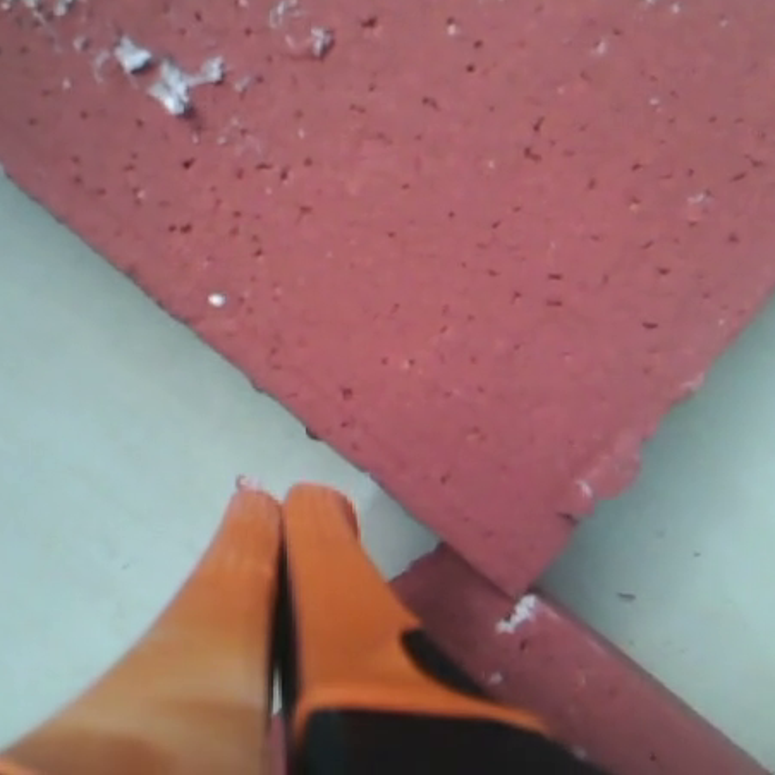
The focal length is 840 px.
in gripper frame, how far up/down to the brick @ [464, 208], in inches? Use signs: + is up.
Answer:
1.7
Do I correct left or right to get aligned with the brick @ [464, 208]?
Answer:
right
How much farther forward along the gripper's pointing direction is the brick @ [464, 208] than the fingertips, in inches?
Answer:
1.3
